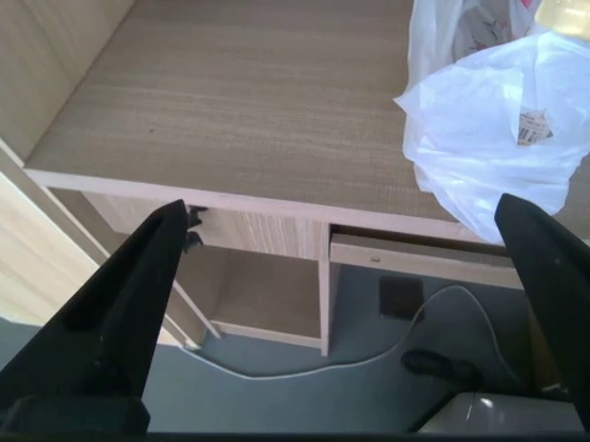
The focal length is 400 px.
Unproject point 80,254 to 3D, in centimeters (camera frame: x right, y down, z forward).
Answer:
(-28.0, 4.4, 52.3)

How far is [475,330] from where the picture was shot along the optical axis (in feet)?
3.031

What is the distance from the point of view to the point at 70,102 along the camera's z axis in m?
0.442

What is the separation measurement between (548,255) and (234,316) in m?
0.828

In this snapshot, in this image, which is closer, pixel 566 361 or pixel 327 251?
pixel 566 361

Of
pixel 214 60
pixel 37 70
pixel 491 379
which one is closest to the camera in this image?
pixel 37 70

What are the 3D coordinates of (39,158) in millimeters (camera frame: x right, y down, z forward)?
(-255, -62, 402)

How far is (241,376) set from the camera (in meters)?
0.903

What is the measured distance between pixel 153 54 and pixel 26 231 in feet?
0.860

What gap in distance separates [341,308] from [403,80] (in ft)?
2.142

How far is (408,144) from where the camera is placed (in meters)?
0.294

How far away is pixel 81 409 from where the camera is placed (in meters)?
0.063

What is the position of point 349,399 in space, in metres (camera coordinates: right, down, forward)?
(0.119, 0.391, 0.864)

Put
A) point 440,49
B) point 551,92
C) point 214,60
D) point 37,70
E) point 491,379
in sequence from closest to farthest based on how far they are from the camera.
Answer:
point 551,92
point 440,49
point 37,70
point 214,60
point 491,379

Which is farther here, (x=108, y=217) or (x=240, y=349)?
(x=240, y=349)

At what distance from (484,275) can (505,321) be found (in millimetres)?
613

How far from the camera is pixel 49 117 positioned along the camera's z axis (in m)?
0.423

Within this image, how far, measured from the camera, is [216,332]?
91.6cm

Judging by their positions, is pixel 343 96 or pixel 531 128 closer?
pixel 531 128

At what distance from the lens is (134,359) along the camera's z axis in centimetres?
8.9

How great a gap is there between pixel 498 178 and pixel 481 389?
0.752 meters

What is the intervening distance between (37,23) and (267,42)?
9.25 inches

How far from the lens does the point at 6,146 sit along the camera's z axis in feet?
1.239
